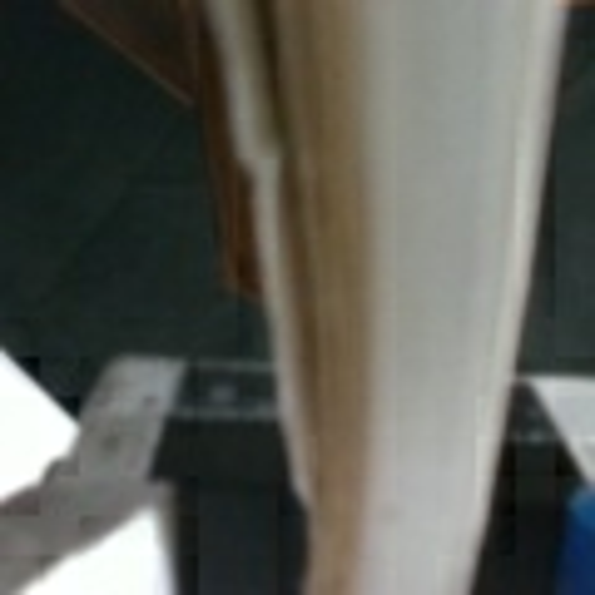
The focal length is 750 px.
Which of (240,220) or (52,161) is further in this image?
(52,161)

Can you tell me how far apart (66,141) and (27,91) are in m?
0.045

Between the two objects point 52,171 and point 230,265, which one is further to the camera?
point 52,171

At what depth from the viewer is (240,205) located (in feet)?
0.819

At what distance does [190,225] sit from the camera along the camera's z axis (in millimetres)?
637

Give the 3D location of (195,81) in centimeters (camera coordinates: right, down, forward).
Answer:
(-4.9, -9.4, 29.6)

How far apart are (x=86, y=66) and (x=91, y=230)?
0.130 m

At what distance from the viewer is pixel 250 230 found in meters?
0.241

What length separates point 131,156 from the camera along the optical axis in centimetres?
61.5

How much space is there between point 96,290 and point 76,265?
0.087ft

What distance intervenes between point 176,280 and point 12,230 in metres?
0.138

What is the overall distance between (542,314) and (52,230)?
16.75 inches

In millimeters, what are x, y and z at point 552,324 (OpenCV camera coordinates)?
(202, 3, 661)

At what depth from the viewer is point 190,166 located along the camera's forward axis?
24.40 inches

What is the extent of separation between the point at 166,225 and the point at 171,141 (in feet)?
0.230

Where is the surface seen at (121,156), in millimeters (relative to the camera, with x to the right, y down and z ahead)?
(-163, -134, 615)

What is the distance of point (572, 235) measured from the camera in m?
0.628

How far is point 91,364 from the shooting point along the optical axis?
26.79 inches

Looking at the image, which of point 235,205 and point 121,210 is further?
point 121,210

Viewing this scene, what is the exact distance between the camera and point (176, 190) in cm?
62.6

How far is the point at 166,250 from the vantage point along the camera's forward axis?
2.108ft
